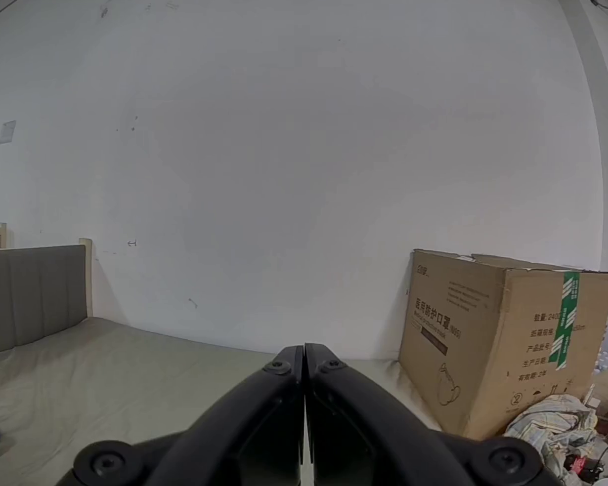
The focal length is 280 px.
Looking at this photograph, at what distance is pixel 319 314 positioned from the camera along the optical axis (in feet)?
3.83

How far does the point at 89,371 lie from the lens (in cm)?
69.6

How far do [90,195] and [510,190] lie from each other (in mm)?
2095

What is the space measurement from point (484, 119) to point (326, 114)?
783 millimetres

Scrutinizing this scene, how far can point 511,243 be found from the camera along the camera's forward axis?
1122 millimetres

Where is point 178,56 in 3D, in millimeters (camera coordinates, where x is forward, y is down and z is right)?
(1118, -928, -641)

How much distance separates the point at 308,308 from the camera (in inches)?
45.89

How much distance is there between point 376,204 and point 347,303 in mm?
434

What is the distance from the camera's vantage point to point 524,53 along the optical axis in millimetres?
1046

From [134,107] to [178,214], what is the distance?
623mm

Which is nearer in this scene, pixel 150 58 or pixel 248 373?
pixel 248 373

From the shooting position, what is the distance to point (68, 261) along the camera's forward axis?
985mm

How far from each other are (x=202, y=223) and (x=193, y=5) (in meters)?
1.24

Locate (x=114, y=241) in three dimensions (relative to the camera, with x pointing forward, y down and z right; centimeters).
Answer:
(116.3, 0.6, -91.5)

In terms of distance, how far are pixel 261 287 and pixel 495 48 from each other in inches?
69.54

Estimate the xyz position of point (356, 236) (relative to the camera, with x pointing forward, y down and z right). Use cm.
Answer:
(114.9, -2.5, 21.8)

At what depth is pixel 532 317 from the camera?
1.738 ft

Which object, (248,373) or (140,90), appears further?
(140,90)

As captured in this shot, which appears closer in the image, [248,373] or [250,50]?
[248,373]

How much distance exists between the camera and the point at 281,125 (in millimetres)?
1130

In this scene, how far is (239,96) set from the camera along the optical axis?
1.13 meters
